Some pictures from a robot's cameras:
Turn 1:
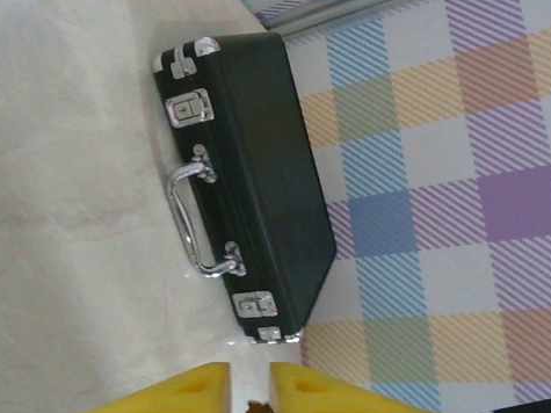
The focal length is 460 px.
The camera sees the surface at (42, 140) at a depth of 0.278 metres.
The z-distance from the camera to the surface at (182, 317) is 0.384 metres.
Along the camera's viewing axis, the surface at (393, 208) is 0.659 metres out.
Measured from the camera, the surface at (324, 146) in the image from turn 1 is 0.709 metres away.
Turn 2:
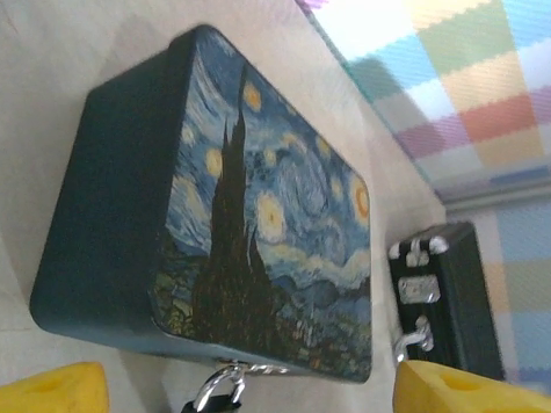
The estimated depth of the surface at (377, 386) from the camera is 0.448 metres.
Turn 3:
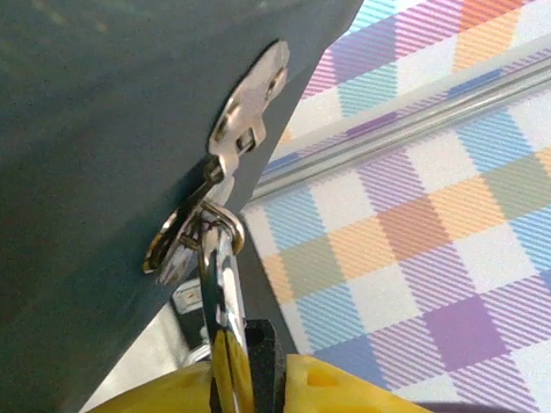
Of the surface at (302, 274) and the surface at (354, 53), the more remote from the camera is the surface at (302, 274).
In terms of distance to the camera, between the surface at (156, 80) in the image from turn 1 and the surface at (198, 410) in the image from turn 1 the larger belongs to the surface at (156, 80) in the image from turn 1.
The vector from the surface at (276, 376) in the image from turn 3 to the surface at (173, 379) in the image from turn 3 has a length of 0.018 metres.
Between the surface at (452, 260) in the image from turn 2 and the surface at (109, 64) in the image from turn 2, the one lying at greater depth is the surface at (452, 260) in the image from turn 2.
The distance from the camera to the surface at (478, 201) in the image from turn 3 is 0.741 metres.
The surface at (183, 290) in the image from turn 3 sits 0.415 metres from the camera.
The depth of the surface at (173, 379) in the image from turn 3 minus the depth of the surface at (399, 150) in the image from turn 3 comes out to -0.723 metres.
